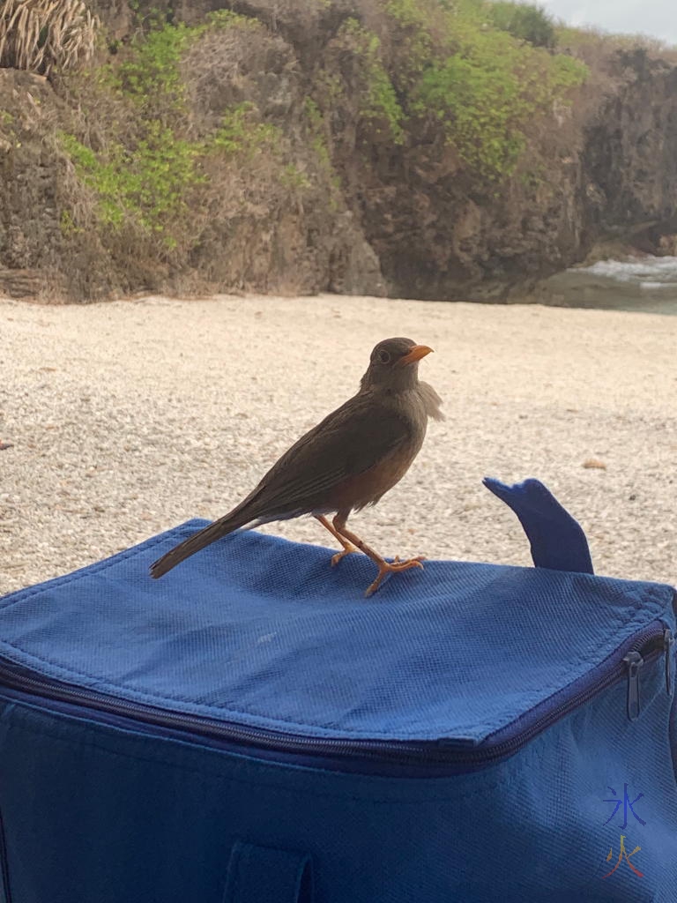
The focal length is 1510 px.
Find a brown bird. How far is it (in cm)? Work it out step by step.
Position in the image: (340, 460)
Edge pixels: (156, 577), (429, 352)
Span in the image = √((429 - 156)² + (577 - 352)²) = 354 px
Real span ≈ 22.0 cm
Depth = focal length · real span / span in the image = 1510 · 22.0 / 354 = 93.8 cm
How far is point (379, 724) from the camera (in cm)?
77.1
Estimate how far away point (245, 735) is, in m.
0.782
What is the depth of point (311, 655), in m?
0.842
